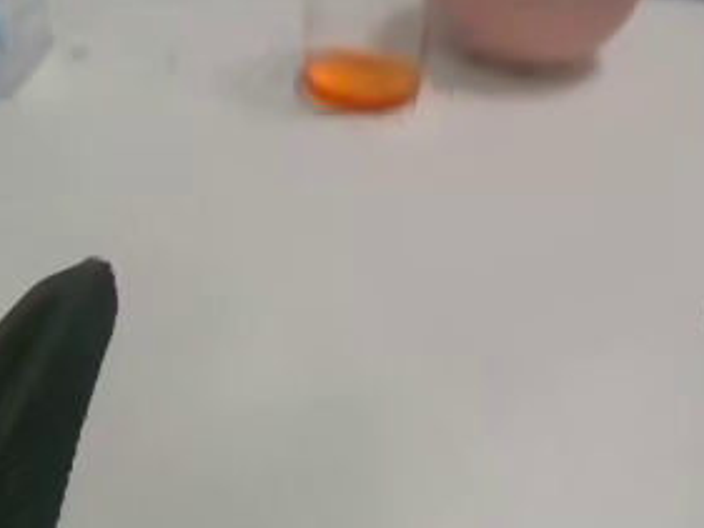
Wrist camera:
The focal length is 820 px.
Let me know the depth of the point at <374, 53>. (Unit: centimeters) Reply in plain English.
The point at <374, 53> sits 46.8 centimeters from the camera.
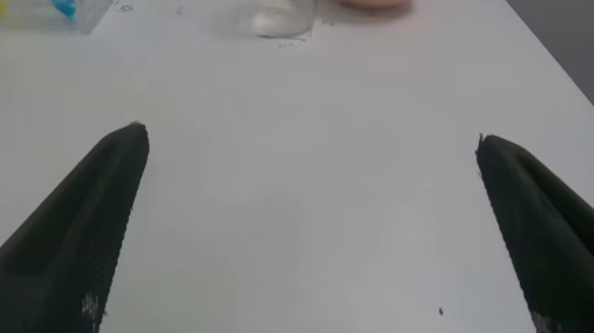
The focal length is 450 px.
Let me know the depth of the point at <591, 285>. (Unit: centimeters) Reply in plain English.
The point at <591, 285> sits 7.9 centimeters from the camera.
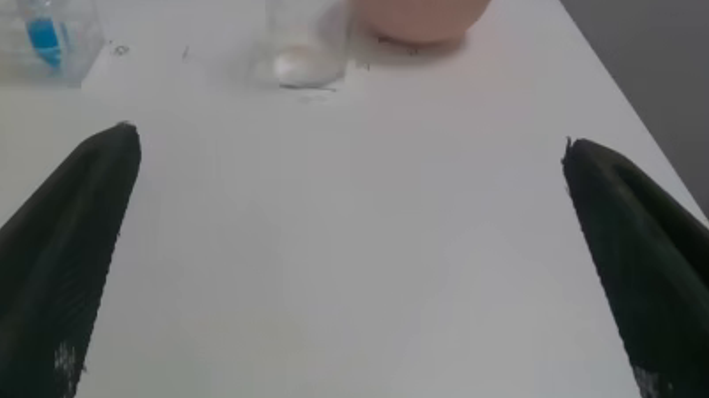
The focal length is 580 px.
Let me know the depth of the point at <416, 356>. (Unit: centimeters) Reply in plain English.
The point at <416, 356> sits 32.4 centimeters from the camera.
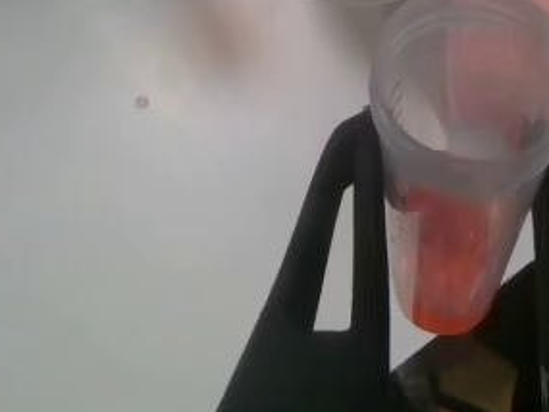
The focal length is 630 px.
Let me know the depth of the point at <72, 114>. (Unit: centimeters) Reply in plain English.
The point at <72, 114> sits 23.7 centimeters from the camera.
